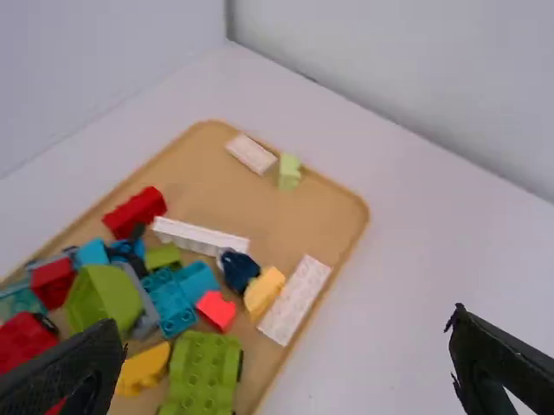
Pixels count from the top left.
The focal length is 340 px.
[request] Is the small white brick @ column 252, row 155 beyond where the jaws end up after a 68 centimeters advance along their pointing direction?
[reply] Nope
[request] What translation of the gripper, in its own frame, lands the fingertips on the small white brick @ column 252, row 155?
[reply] 4.2 centimeters to the left; 5.6 centimeters down; 35.5 centimeters forward
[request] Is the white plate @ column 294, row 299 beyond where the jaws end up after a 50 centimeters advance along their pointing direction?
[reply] Nope
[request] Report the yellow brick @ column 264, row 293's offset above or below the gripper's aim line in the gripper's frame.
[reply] 13.8 centimeters down
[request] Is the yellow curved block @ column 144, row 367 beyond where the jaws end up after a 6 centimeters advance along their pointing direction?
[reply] Yep
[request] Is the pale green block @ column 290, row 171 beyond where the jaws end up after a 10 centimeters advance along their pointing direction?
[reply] Yep
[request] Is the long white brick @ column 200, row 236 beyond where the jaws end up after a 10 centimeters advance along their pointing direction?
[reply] Yep
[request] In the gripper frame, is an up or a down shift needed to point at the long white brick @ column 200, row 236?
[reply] Down
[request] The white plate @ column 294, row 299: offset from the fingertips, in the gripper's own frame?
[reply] 1.0 centimeters to the right; 15.7 centimeters down; 19.6 centimeters forward
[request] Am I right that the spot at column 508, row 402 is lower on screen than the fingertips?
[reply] Yep
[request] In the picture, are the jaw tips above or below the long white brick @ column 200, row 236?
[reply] Below
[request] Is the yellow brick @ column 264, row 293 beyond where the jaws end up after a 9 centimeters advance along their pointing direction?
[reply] Yep
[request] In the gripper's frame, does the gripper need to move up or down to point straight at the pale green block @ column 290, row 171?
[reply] Down
